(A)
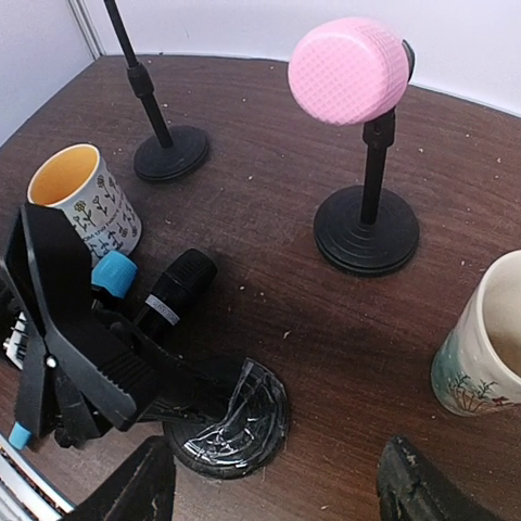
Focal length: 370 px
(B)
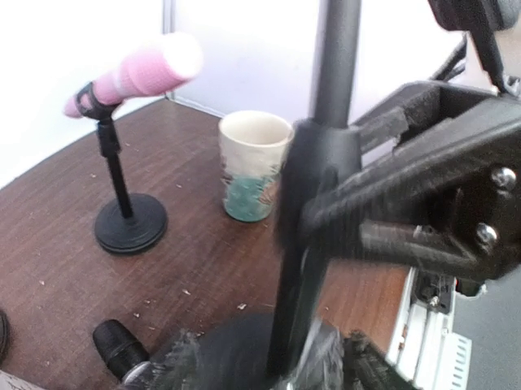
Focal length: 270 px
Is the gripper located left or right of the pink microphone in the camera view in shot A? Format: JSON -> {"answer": "left"}
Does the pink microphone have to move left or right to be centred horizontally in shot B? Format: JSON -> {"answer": "right"}
